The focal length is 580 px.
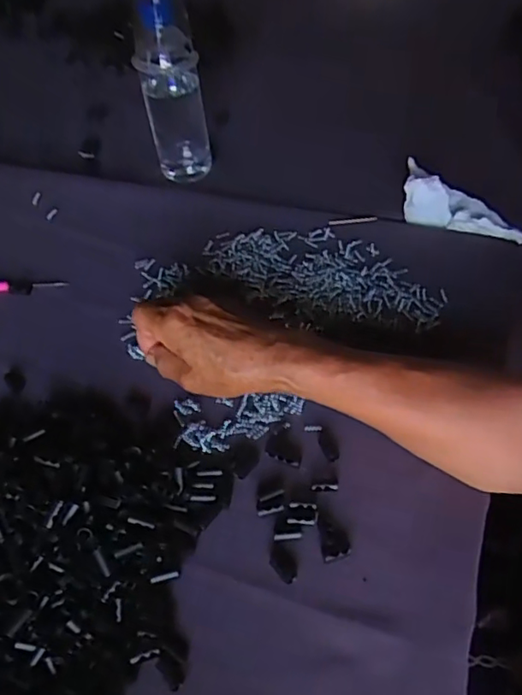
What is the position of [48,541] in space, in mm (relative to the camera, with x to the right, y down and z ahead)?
(-132, 121, 352)

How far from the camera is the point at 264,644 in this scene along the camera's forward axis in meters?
0.323

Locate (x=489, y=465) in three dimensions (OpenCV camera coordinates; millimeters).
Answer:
(147, 76, 365)

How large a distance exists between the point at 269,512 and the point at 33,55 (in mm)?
853

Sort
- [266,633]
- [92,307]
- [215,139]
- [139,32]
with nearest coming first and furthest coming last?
[266,633] → [92,307] → [139,32] → [215,139]

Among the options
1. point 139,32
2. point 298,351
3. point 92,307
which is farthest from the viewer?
point 139,32

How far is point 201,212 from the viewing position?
0.608 metres

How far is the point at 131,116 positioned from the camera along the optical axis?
29.05 inches

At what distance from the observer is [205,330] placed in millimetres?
390

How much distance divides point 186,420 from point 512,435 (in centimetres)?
22.4

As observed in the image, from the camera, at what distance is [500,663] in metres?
0.394

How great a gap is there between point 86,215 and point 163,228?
85 mm

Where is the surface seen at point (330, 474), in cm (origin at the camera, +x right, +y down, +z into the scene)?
(4.8, 8.8, 39.0)

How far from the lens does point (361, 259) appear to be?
0.536 m

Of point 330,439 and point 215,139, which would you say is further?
point 215,139

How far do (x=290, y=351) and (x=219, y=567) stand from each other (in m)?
0.146

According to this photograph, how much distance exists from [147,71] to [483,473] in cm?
47.1

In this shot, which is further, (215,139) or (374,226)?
(215,139)

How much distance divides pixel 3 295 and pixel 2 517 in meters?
0.244

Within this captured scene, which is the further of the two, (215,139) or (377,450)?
(215,139)

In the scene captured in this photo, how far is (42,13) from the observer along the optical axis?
1.031m

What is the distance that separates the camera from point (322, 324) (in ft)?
1.595

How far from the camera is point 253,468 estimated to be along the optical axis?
399mm
